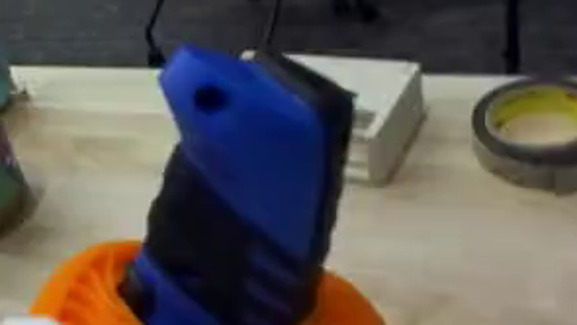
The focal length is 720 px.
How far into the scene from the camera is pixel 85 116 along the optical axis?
81.8 cm

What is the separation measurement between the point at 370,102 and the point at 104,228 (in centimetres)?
26.7

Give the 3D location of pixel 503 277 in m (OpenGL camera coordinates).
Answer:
(0.152, -0.083, -0.536)

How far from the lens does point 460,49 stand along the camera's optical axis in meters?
2.38

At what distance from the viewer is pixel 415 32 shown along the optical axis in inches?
98.67

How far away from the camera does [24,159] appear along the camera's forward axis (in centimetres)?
77.4

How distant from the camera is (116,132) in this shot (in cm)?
78.2

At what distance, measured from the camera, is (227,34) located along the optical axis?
276.9 centimetres

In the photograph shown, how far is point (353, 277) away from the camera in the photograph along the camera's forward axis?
560 mm

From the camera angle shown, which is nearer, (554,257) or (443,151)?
(554,257)

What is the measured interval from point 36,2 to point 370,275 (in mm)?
3277

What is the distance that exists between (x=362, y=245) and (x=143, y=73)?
408 millimetres

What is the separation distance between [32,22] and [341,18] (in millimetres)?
1498

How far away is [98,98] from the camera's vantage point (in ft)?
2.77

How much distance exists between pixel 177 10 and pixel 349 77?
2.46 meters

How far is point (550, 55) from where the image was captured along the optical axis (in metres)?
2.26

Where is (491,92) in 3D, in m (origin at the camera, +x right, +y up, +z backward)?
(0.174, 0.059, -0.660)

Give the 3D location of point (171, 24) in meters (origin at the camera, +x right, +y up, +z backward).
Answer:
(-0.482, 0.562, -2.929)

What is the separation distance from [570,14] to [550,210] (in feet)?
6.58
